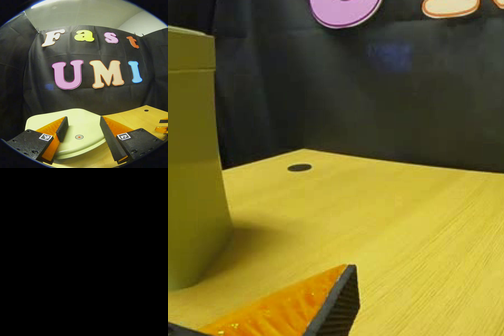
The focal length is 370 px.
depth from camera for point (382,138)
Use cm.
I'd say 82 cm.

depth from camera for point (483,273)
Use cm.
I'd say 33 cm.

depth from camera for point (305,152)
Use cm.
I'd say 100 cm.

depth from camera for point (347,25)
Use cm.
I'd say 78 cm.

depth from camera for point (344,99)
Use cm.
I'd say 86 cm.

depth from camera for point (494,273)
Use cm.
I'd say 33 cm.

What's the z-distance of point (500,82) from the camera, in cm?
I'd say 58 cm.

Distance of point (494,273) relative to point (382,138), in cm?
They're about 54 cm apart.

